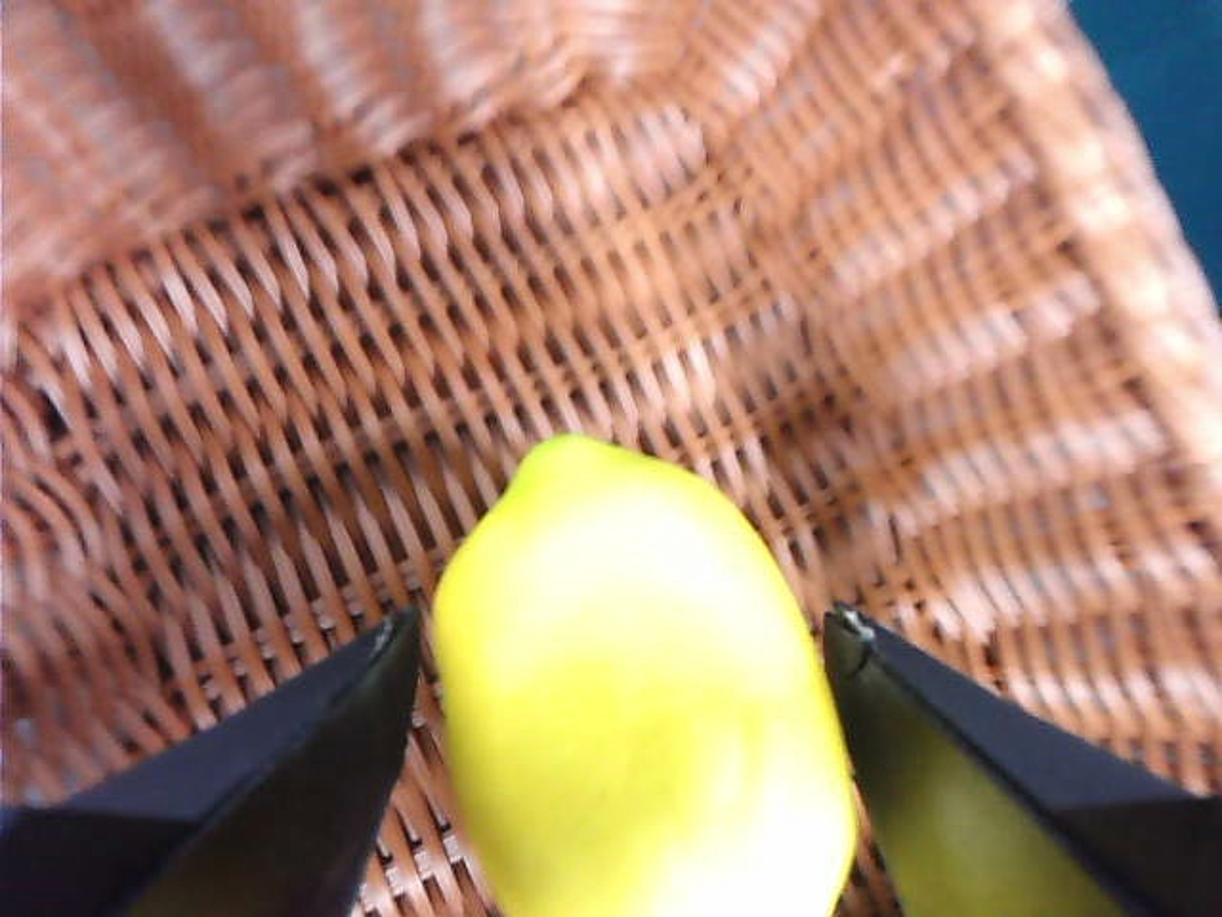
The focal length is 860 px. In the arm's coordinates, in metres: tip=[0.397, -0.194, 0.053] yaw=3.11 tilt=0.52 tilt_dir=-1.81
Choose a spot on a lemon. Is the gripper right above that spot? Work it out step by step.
Lemon: pixel (640, 698)
Where the gripper would land: (624, 634)
Offset right in the picture ~ -0.002 m
Offset up in the picture ~ -0.006 m
Picture right, in the arm's axes = (cos(yaw), sin(yaw)) = (cos(3.11), sin(3.11)) = (-1.000, 0.032)
Picture up, in the arm's axes = (-sin(yaw), cos(yaw)) = (-0.032, -1.000)
Move = offset right * picture right + offset up * picture up = -0.002 * (-1.000, 0.032) + (-0.006) * (-0.032, -1.000) = (0.002, 0.006) m
New position = tip + move = (0.397, -0.194) + (0.002, 0.006) = (0.399, -0.188) m
Distance to move = sqrt(0.002**2 + 0.006**2) = 0.006 m
Lined up (within 0.02 m)? 0.006 < 0.02, so yes
